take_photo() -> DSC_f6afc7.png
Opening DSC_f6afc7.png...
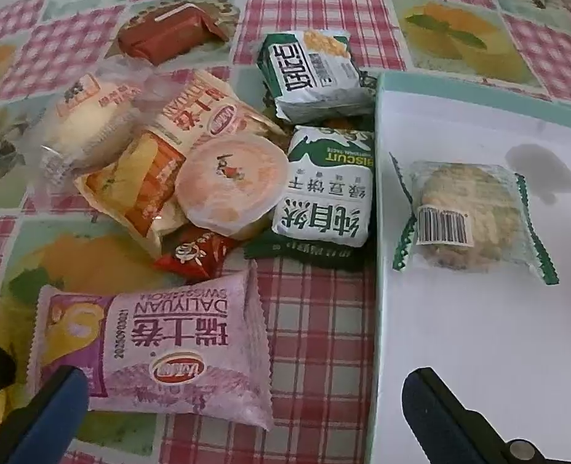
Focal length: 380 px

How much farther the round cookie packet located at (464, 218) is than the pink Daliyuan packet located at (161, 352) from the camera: 1.4 inches.
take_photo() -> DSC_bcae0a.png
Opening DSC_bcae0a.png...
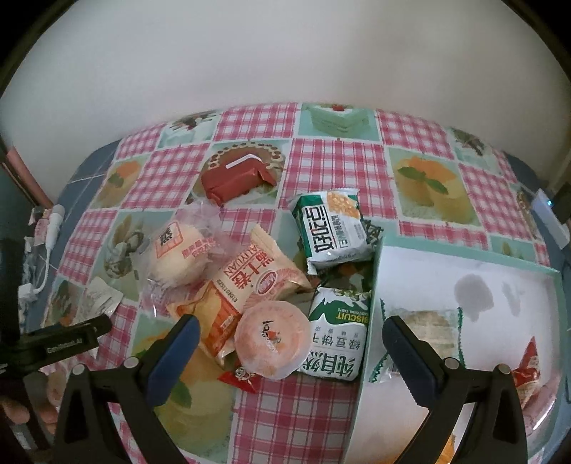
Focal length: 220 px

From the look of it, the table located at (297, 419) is 5.0 inches from the camera.
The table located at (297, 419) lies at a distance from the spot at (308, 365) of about 2.0 inches.
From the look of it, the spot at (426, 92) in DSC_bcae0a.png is 9.8 inches from the camera.
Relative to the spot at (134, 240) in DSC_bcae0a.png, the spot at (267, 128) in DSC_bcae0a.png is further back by 2.4 inches.
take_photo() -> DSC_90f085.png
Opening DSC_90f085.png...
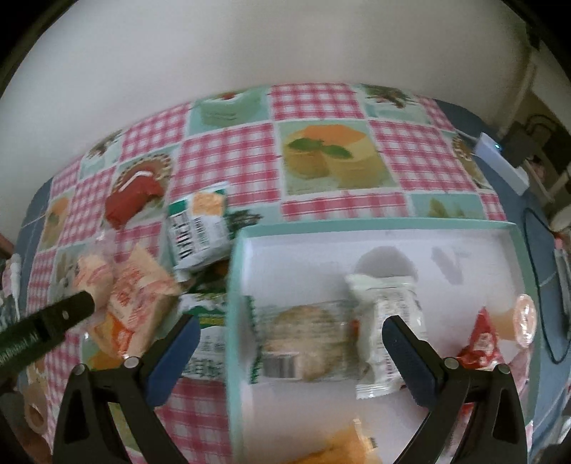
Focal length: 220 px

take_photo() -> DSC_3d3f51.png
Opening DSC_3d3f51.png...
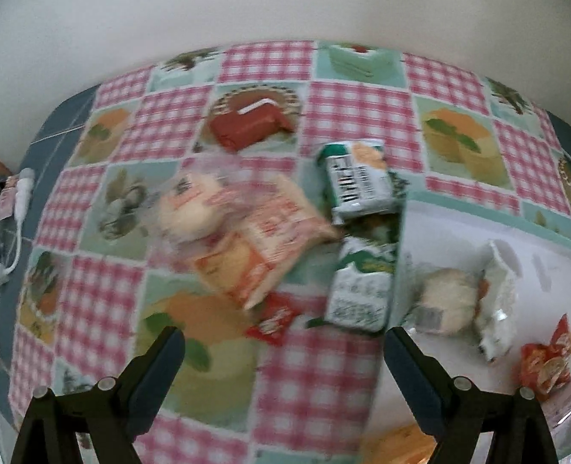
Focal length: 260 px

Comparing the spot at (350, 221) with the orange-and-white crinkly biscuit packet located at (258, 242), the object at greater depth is the spot at (350, 221).
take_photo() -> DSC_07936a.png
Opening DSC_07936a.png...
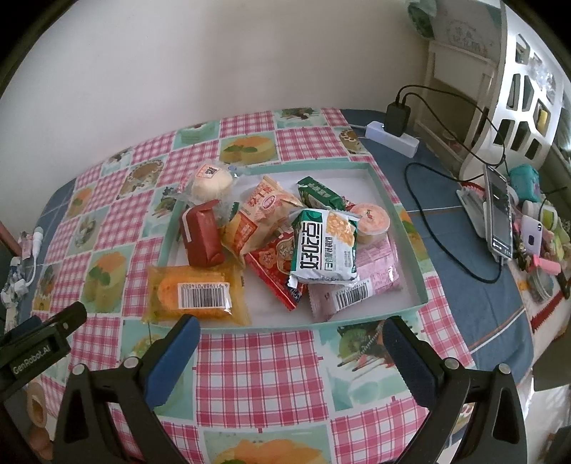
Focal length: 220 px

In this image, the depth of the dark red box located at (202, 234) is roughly 8.6 inches.
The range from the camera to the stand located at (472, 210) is 11.3 inches.
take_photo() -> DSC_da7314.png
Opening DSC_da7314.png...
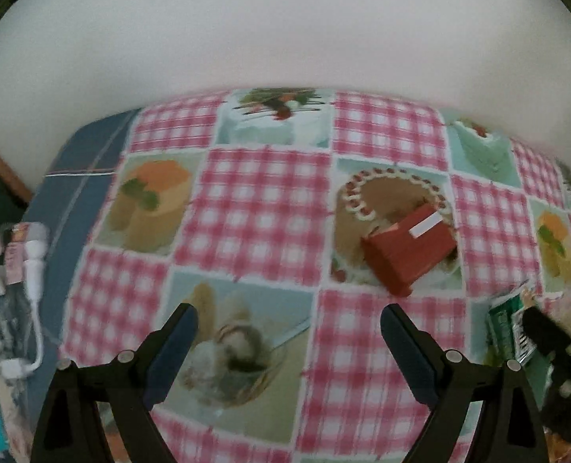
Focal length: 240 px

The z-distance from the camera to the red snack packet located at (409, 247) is 6.0 inches.
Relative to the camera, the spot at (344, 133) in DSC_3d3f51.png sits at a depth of 9.9 inches.
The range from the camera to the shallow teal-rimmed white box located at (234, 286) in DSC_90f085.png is 5.5 inches.
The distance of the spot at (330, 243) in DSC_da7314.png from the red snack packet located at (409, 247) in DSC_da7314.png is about 2.4 inches.
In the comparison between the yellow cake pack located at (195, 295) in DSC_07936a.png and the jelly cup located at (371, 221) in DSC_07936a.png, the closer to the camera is the yellow cake pack.
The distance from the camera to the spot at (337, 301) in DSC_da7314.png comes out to 6.5 inches.
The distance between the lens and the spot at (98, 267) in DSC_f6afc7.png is 7.0 inches.
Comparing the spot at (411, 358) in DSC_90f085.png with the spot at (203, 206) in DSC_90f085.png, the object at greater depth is the spot at (203, 206) in DSC_90f085.png.
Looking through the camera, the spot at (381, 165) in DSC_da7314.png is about 8.2 inches away.
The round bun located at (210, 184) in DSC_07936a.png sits 10.1 inches from the camera.
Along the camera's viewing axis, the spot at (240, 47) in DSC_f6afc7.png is 10.3 inches out.
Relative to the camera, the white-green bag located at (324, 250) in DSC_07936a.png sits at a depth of 7.0 inches.
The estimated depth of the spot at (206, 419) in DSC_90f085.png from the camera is 5.0 inches.
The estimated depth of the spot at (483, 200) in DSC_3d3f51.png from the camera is 8.1 inches.
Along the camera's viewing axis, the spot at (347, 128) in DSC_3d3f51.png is 10.0 inches out.
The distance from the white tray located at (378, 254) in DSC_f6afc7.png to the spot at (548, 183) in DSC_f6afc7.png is 5.5 inches.
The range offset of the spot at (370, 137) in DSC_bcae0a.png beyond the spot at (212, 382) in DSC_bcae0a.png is 4.6 inches.
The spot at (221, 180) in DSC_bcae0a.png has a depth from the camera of 8.4 inches.
